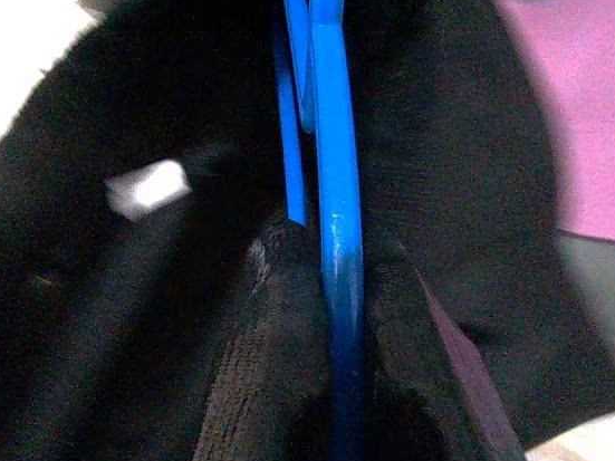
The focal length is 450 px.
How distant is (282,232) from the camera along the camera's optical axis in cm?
8.2

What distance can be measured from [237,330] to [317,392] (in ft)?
0.046

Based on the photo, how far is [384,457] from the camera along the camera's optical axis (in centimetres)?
6.1

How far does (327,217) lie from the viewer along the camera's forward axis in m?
0.073

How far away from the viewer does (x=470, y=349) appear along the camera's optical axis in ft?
0.212

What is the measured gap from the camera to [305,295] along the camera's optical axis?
0.226ft

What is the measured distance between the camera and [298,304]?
6.7cm

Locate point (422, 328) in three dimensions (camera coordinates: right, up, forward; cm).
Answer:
(1.6, -1.4, 6.3)

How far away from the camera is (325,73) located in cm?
8.0

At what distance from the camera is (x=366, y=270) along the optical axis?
0.240 ft

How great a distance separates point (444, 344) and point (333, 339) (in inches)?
0.63

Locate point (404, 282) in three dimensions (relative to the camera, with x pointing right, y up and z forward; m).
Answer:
(0.015, -0.008, 0.070)

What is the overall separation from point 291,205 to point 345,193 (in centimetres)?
4.4

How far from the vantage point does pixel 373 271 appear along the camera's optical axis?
0.238 ft

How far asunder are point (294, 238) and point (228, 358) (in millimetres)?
27

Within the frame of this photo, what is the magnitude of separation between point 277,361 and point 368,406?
16 millimetres

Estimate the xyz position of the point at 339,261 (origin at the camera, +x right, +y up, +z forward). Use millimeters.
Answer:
(5, -5, 70)
